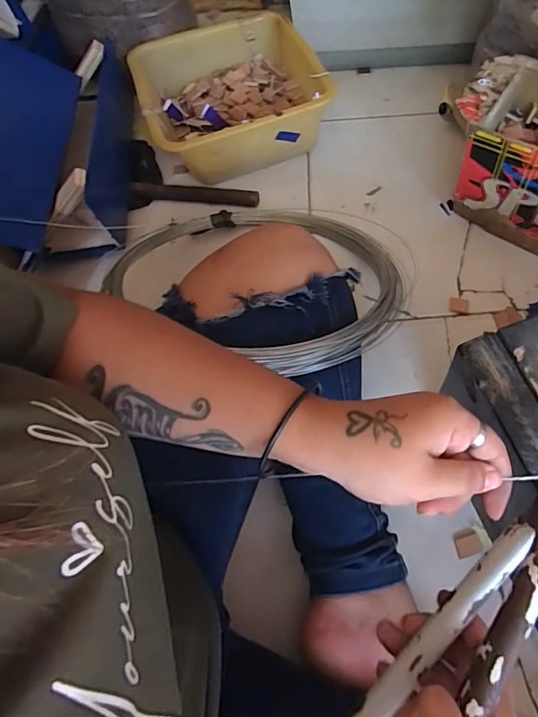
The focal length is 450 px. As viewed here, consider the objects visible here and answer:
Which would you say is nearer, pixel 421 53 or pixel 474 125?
pixel 474 125

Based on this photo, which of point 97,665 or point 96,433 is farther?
point 96,433

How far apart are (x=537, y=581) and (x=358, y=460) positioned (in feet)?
0.362

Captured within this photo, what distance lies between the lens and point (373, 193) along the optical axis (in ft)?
2.125

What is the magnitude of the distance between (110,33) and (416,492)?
0.817 meters

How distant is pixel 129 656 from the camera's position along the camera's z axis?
0.219m

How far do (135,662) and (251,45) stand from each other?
0.804 metres

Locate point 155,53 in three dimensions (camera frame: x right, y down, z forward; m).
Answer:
(-0.185, -0.503, 0.683)

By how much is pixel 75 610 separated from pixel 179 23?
0.818 m

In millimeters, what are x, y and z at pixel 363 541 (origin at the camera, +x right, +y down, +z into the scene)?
(93, 155, 446)

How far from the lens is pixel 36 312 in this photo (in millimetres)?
281

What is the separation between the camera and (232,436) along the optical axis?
0.283 metres

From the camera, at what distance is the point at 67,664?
198 mm

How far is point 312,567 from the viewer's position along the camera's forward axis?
453 mm

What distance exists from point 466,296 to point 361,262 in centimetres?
15.1

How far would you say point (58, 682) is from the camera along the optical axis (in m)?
0.195

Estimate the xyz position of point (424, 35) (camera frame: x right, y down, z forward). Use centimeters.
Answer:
(27.8, -58.3, 66.3)

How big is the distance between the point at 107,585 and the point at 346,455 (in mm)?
114

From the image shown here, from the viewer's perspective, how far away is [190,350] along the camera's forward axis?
0.300m

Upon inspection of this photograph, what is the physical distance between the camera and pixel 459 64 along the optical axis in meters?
0.700

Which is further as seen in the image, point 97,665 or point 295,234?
point 295,234

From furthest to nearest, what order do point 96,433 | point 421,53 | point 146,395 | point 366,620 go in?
point 421,53, point 366,620, point 146,395, point 96,433

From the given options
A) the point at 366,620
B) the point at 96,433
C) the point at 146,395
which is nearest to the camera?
the point at 96,433
